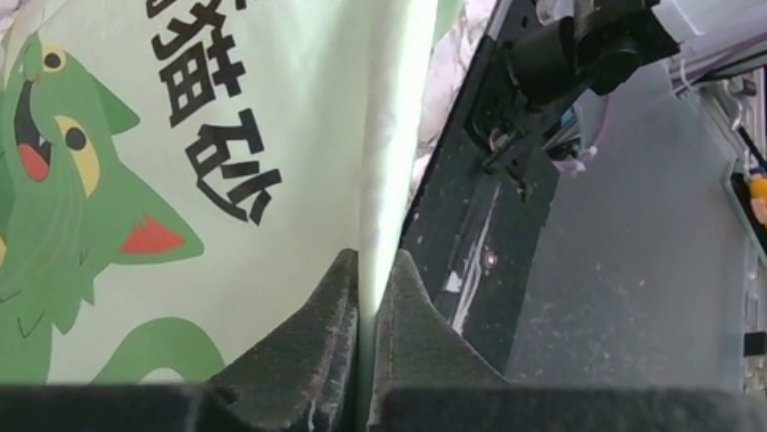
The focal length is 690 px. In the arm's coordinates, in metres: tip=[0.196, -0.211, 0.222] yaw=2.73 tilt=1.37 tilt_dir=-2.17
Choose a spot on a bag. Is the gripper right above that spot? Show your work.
Bag: at (193, 153)
Where the gripper would land: (45, 372)
Gap right in the picture ≈ -0.023 m, ignoring height (the point only appears right of the landing spot because of the viewpoint)
Gap up in the picture ≈ 0.035 m
Picture right, in the arm's axes = (cos(yaw), sin(yaw)) = (cos(2.73), sin(2.73)) = (-0.916, 0.400)
Picture up, in the arm's axes = (-sin(yaw), cos(yaw)) = (-0.400, -0.916)
Move = gap right · picture right + gap up · picture up = -0.023 · (-0.916, 0.400) + 0.035 · (-0.400, -0.916) = (0.007, -0.041) m
New position = tip + move = (0.196, -0.211) + (0.007, -0.041) = (0.203, -0.252) m
Distance to move = √(0.007² + (-0.041)²) = 0.042 m
Lined up (within 0.02 m)? 0.042 ≥ 0.02, so no
